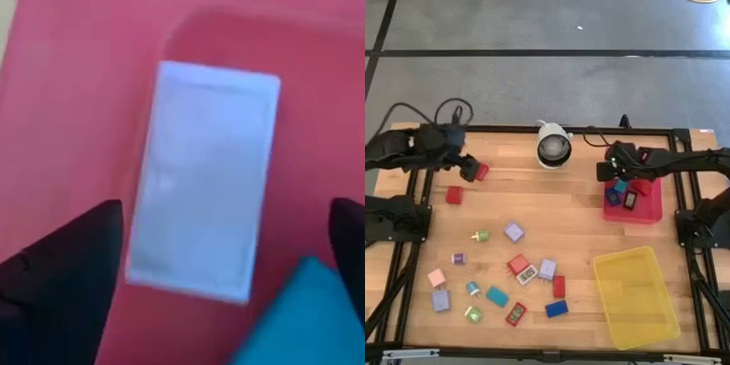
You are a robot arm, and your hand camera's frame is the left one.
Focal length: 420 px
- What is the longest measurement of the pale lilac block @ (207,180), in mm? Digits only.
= 63
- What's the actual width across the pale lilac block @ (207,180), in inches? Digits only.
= 1.4
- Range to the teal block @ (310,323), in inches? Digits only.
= 4.3
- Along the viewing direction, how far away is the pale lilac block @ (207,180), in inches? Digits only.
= 4.6
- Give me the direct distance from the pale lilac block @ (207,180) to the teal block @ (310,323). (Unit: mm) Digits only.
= 46
